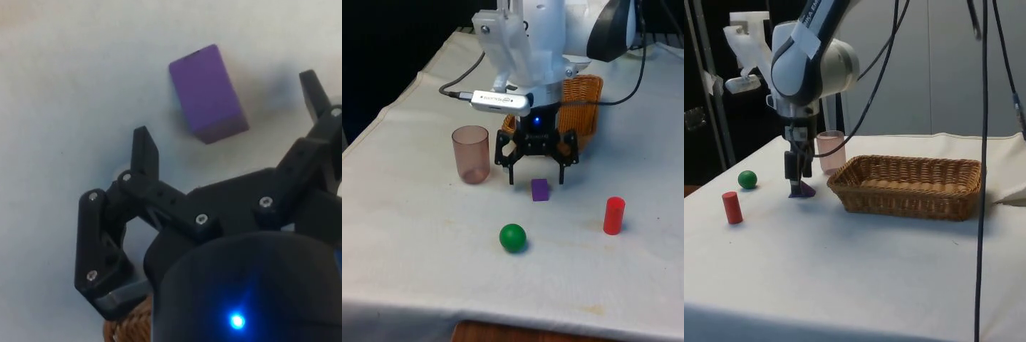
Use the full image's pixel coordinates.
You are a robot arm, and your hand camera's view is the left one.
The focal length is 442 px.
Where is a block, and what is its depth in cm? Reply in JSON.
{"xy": [208, 93], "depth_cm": 23.5}
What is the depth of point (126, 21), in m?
0.235
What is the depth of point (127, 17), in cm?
23.4
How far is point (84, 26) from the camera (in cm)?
23.8
